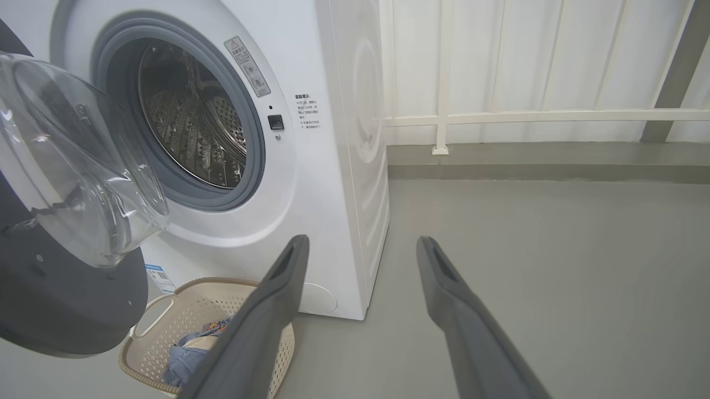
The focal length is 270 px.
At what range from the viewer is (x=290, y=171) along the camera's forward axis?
0.435m

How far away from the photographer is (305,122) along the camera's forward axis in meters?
0.368

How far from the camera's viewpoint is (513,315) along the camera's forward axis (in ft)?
1.826

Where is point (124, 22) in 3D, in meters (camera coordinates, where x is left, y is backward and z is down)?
(0.325, -0.368, -0.254)

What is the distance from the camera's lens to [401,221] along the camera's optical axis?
89.5 centimetres

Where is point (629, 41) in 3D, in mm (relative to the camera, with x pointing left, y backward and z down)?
(-906, -824, -520)

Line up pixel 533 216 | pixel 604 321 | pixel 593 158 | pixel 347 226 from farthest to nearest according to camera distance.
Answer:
pixel 593 158
pixel 533 216
pixel 604 321
pixel 347 226

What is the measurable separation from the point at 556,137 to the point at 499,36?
0.472 m

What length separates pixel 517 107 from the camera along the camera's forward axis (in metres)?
1.012

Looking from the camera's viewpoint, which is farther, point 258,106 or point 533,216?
point 533,216

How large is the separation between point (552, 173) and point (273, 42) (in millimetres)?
1059

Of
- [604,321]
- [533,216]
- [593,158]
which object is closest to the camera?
[604,321]

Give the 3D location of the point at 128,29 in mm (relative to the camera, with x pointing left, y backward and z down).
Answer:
(322, -372, -247)

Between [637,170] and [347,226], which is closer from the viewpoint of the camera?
[347,226]

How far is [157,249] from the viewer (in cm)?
61.7

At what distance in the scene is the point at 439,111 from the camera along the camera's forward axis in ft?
3.422

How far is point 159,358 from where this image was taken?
0.513 meters

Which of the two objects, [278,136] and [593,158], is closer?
[278,136]

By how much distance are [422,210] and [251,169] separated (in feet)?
2.090

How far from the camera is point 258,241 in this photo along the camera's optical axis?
0.518m

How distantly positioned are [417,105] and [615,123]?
76.0cm

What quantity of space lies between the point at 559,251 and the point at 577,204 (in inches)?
10.34

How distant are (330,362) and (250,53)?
0.546 meters
